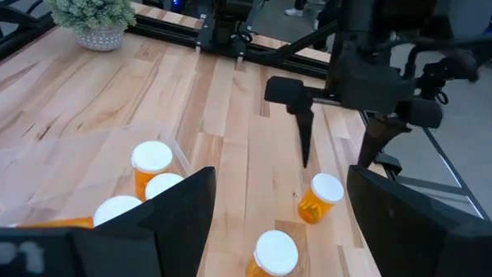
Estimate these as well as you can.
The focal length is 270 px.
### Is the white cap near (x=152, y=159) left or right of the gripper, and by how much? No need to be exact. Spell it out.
fourteen centimetres left

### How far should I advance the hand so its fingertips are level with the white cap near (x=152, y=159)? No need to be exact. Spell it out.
eighteen centimetres

